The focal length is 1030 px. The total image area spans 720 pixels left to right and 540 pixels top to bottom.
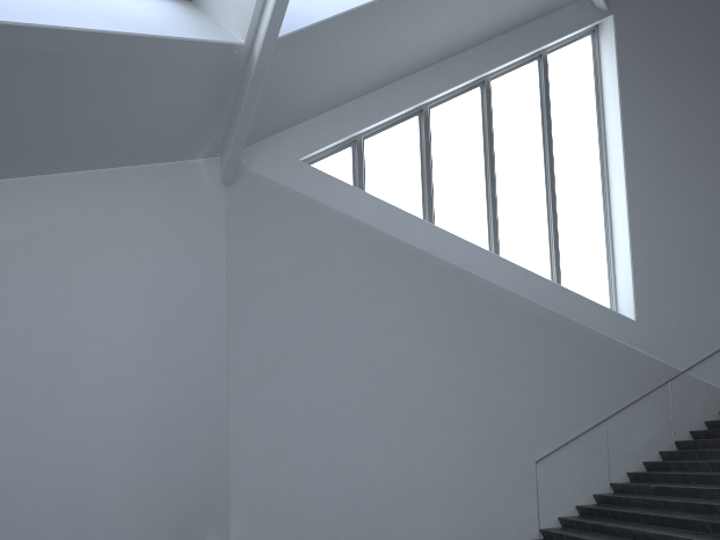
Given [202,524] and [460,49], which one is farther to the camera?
[460,49]

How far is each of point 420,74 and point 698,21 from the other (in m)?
6.62

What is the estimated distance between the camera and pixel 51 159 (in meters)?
12.1

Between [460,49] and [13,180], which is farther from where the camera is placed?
[460,49]

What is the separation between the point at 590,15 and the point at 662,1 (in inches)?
73.5

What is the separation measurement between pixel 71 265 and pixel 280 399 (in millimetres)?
4310

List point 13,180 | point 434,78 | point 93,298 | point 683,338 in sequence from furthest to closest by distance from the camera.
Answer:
point 683,338, point 434,78, point 93,298, point 13,180

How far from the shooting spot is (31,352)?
1144cm

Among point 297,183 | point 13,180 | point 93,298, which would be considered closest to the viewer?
point 13,180

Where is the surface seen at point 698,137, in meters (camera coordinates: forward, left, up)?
(19.74, -6.58, 2.58)

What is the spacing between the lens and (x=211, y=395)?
14658 mm

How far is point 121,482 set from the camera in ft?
41.3

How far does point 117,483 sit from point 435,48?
885cm

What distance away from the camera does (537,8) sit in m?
18.3

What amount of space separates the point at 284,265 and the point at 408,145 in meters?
3.50

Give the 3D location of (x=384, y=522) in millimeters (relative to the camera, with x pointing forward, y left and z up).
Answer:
(15680, -375, -3874)

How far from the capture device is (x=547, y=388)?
1732 centimetres

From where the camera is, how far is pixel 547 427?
56.4 feet

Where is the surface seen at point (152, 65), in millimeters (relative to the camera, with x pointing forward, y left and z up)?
(12476, 2456, 2427)

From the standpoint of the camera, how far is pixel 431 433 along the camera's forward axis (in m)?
16.3

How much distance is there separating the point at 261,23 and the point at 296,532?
724 cm

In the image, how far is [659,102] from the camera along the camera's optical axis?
63.9 feet

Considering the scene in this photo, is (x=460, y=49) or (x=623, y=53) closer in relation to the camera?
(x=460, y=49)
